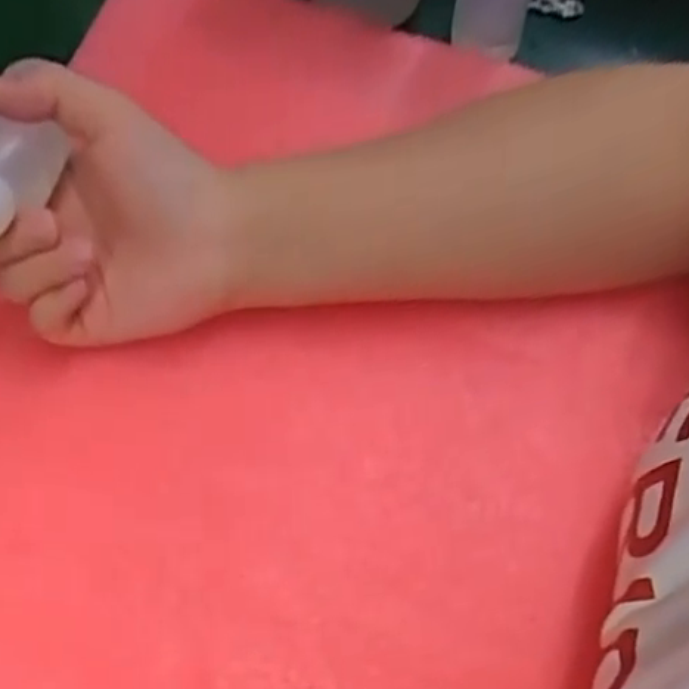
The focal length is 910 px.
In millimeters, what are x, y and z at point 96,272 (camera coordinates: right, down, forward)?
(-99, -27, 364)

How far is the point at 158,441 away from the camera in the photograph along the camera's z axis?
14.64 inches

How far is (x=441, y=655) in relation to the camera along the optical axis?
0.331 metres

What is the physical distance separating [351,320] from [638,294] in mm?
129

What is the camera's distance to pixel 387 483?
372 millimetres

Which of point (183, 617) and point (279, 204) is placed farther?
point (279, 204)

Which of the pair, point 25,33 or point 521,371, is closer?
point 521,371

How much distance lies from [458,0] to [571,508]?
0.278 metres

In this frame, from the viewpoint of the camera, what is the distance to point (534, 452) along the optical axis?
1.257ft

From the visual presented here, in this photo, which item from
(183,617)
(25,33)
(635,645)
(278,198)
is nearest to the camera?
(635,645)

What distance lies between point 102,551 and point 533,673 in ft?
0.567

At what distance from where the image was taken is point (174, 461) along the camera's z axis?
0.369m

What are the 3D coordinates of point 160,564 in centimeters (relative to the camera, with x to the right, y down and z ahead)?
(-7.3, 8.7, 34.7)

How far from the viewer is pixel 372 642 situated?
334 millimetres

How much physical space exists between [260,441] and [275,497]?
0.025 meters

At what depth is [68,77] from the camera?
350 mm

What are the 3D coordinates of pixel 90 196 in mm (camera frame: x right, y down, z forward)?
(-101, -57, 369)

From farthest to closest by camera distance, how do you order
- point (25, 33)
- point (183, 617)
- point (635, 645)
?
1. point (25, 33)
2. point (183, 617)
3. point (635, 645)

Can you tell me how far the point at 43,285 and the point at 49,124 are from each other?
5.9 centimetres

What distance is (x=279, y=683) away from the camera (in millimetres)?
323

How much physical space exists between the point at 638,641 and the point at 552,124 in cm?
21.3

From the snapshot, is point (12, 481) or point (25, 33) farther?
point (25, 33)

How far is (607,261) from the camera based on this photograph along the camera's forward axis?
0.415 meters
